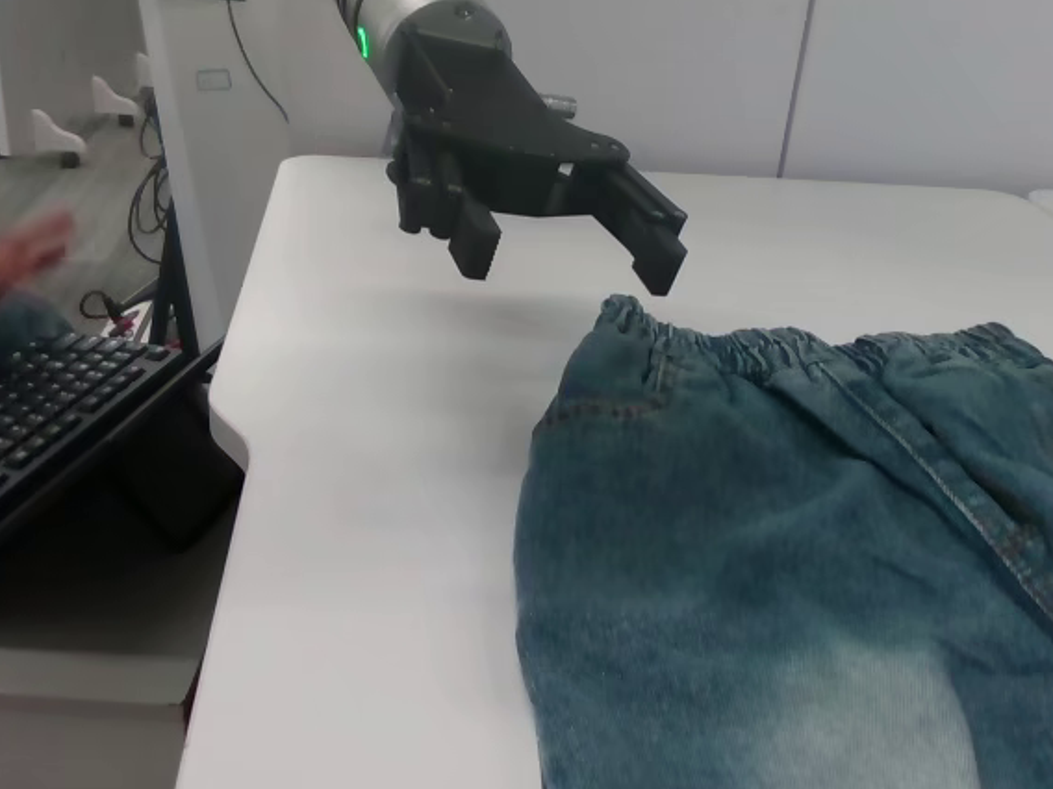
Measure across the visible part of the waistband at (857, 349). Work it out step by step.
Physical size ≈ 21.2 cm
Edges: (621, 333), (1039, 363)
Apparent size = sqrt((1039 - 621)^2 + (363 - 333)^2) = 419 px
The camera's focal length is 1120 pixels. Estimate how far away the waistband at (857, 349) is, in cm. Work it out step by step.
Depth = focal length * physical size / apparent size = 1120 * 21.2 / 419 = 56.7 cm
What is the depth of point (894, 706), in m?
0.36
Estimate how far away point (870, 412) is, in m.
0.51
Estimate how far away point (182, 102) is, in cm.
154.4
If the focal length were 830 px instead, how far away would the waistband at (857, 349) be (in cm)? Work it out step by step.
Depth = focal length * physical size / apparent size = 830 * 21.2 / 419 = 42.0 cm
